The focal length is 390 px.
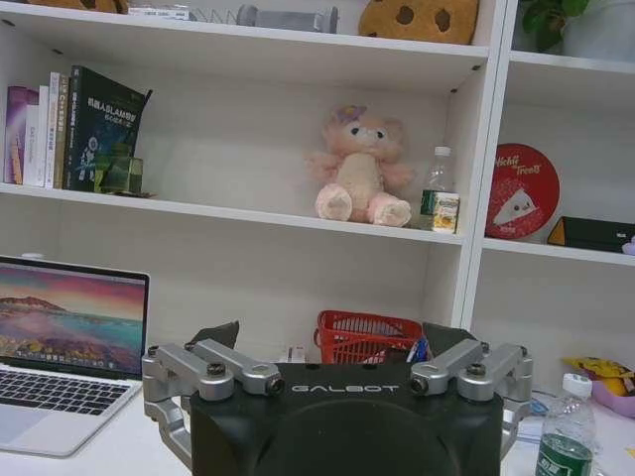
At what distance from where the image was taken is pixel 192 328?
100.6 cm

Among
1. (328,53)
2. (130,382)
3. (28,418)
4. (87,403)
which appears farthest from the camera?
(328,53)

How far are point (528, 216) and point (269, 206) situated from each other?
60.7cm

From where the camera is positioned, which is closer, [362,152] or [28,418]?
[28,418]

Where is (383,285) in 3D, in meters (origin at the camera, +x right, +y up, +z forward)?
(0.177, -0.111, 0.979)

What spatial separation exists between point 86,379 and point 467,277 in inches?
28.48

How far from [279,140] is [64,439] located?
2.389 ft

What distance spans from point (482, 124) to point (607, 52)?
28.0 cm

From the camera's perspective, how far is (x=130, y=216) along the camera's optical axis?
1.000m

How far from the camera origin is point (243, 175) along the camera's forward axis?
38.43 inches

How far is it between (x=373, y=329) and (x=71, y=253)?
809mm

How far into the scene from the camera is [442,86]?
0.870 m

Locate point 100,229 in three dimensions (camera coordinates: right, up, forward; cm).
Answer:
(-55.3, 3.0, 100.6)

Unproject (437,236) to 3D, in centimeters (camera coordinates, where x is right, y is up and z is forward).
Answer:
(23.2, 0.8, 72.8)

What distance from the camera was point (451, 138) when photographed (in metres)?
0.879

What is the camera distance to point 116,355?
0.705 m

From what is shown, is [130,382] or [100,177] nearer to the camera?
[130,382]

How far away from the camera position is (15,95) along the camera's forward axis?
809 millimetres

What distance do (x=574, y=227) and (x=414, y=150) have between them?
0.397 m

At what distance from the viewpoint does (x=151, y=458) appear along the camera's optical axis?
1.714 ft

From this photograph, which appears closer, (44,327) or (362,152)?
(44,327)

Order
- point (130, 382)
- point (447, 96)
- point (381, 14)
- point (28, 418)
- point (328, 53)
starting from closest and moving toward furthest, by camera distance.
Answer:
point (28, 418) < point (130, 382) < point (328, 53) < point (381, 14) < point (447, 96)

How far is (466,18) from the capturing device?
0.778 metres
